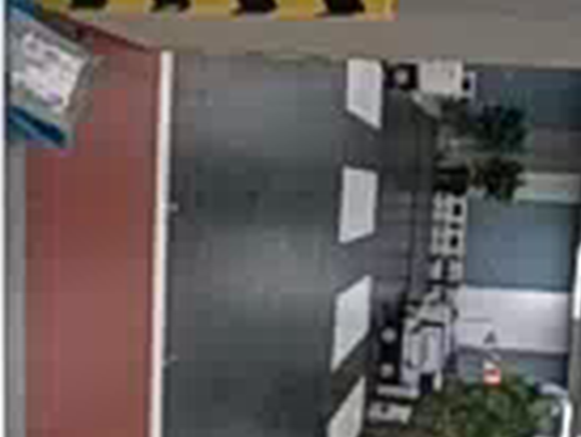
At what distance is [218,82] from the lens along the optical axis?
3.683 metres

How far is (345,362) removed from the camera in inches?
283.93

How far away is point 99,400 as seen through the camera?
2.770 m

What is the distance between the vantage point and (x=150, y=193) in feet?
9.966

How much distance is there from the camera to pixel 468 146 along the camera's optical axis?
11851mm

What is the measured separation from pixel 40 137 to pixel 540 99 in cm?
1034.2

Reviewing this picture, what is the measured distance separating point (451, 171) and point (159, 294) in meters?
9.142

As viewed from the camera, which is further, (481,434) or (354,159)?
(481,434)

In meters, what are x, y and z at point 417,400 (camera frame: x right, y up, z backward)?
(1.309, -1.871, -9.221)

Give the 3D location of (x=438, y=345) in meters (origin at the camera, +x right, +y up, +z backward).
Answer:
(1.555, -1.332, -9.437)

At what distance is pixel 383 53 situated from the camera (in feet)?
8.273

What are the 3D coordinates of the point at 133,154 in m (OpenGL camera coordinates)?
(-0.475, 0.187, -2.893)

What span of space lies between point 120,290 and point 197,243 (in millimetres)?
724

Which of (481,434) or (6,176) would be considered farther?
(481,434)

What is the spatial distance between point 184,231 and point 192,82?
0.531 meters

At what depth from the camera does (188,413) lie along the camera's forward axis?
3550 mm

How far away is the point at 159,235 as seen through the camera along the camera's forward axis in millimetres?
3142

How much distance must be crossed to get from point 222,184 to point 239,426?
118.9cm

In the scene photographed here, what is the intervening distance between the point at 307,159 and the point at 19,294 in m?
3.274

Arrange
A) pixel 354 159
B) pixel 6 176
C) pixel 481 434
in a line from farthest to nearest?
pixel 481 434 → pixel 354 159 → pixel 6 176

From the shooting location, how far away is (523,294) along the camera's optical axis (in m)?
11.660

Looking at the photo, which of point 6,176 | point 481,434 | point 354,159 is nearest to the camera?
point 6,176
